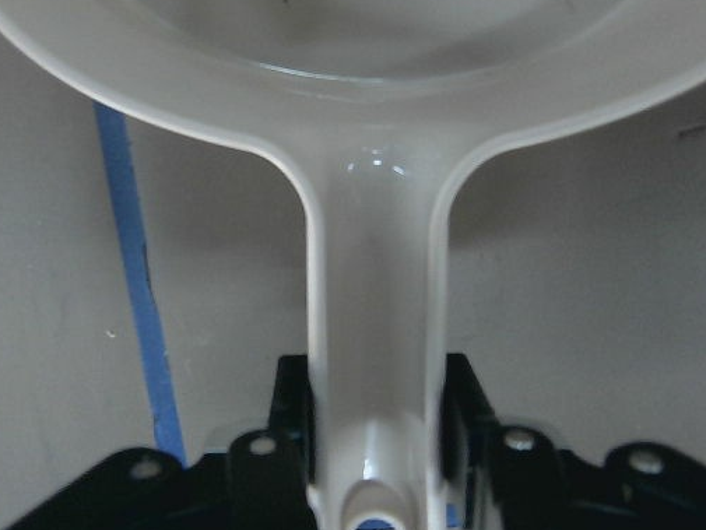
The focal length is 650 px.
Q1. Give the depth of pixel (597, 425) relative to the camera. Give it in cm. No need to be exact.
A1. 25 centimeters

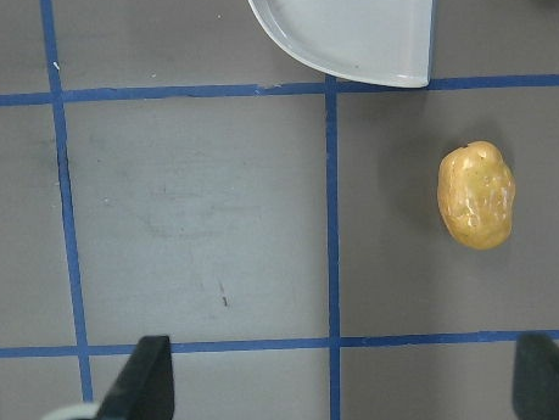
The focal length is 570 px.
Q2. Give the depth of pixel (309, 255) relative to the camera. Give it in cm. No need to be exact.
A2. 52 centimeters

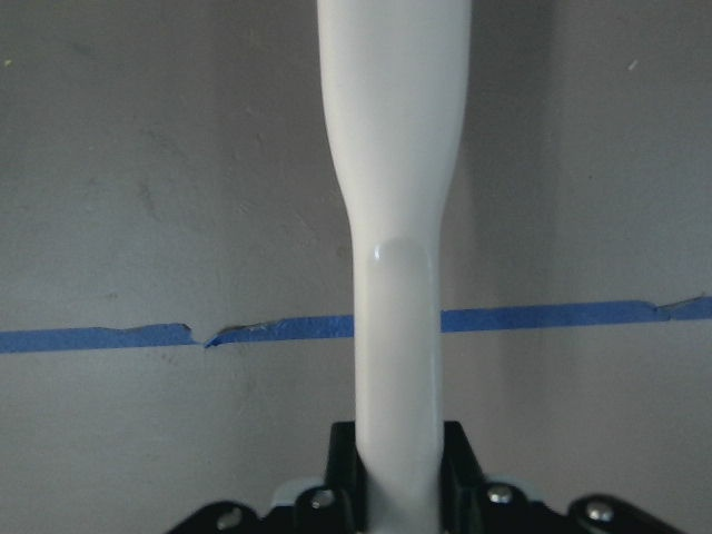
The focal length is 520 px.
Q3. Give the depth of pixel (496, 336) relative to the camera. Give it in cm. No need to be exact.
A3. 21 centimeters

